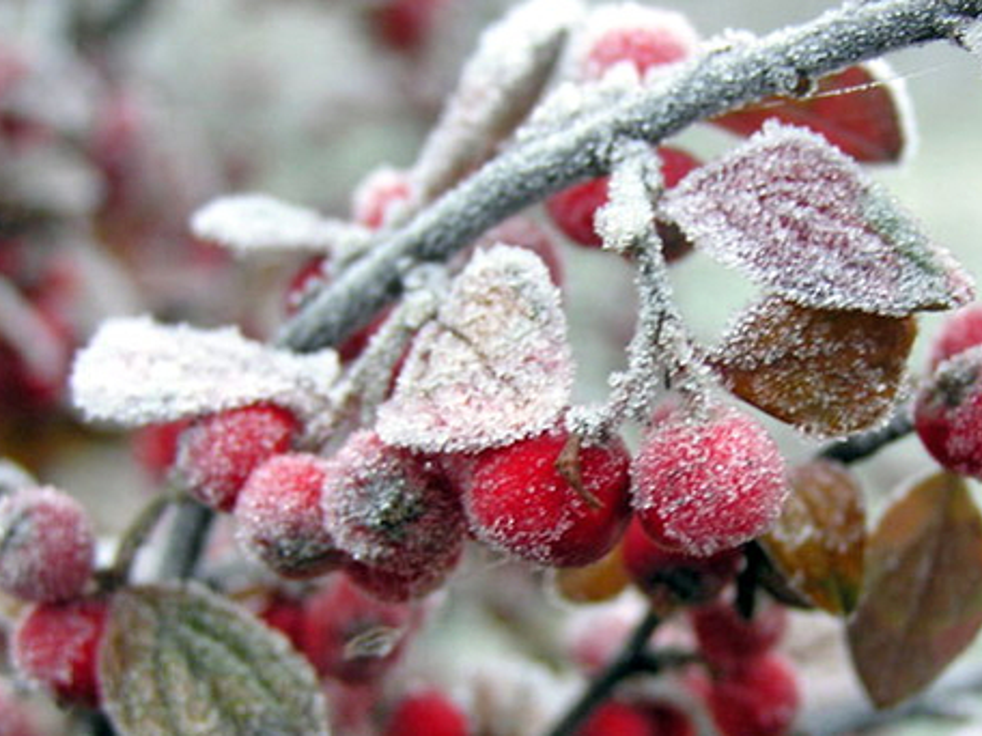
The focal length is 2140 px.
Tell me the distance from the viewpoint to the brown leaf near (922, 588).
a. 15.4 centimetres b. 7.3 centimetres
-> a
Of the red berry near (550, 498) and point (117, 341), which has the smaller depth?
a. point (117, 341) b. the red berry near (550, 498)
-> b
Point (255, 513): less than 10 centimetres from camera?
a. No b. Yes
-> a
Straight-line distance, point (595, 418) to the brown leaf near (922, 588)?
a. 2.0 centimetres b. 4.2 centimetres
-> b
